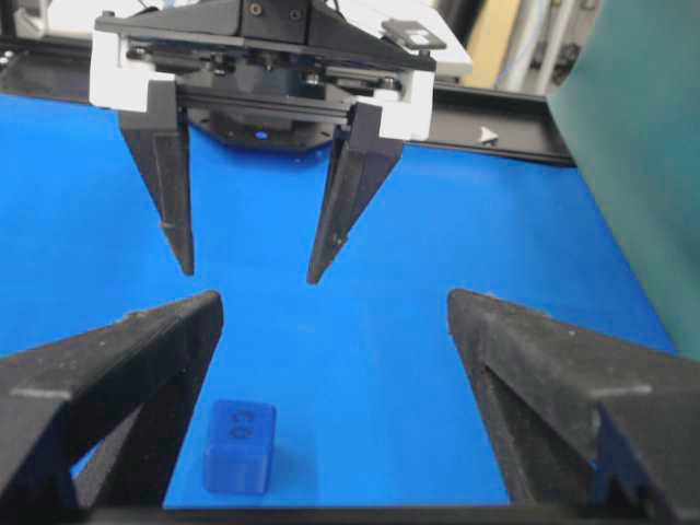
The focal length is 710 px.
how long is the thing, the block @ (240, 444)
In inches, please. Maybe 2.1 in.
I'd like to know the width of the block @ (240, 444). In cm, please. That'd be about 3.6 cm.
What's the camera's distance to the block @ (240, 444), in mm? Depth: 395 mm.
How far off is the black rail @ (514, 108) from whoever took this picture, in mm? Its depth is about 944 mm.
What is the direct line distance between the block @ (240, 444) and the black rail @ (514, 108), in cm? About 69.3 cm apart.
